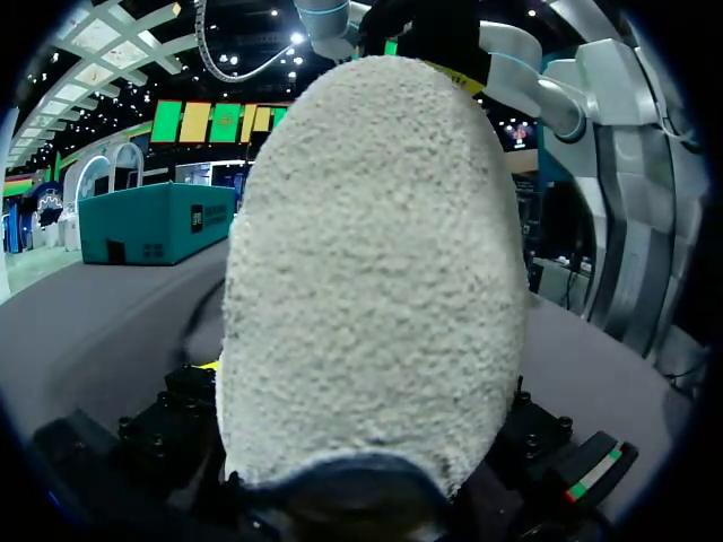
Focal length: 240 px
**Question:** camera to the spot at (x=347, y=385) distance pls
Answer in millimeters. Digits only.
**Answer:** 39

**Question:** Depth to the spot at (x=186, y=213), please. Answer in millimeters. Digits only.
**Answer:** 353

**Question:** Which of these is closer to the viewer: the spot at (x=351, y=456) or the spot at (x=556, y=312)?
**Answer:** spot at (x=351, y=456)

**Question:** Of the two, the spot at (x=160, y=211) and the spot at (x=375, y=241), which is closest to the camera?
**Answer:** spot at (x=375, y=241)

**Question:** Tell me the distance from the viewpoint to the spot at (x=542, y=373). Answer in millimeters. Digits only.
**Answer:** 135

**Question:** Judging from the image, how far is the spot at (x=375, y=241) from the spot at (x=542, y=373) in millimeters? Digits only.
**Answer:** 196

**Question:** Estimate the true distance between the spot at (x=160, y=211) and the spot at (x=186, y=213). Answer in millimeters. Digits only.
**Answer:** 67

